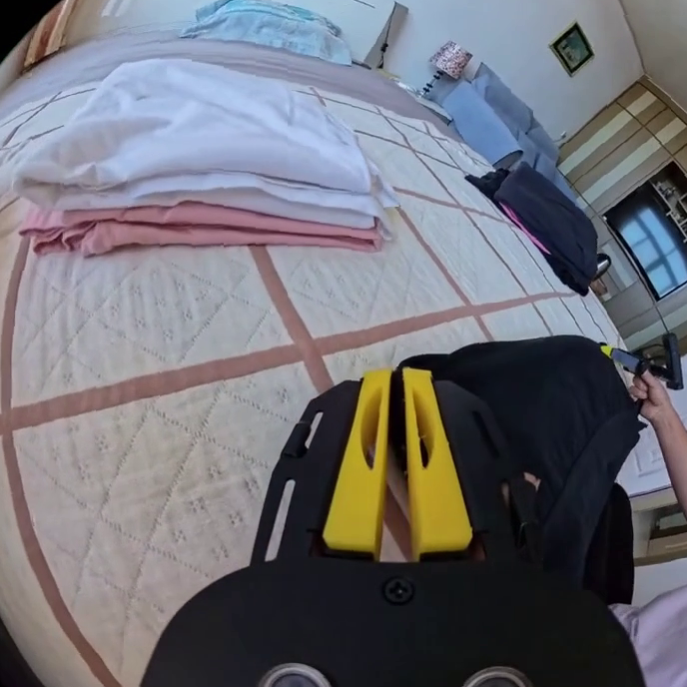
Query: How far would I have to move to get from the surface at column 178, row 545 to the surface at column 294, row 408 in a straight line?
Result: 8.4 centimeters
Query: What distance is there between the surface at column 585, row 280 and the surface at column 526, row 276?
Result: 28.4 centimeters
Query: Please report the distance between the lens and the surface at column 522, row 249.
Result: 46.3 centimeters
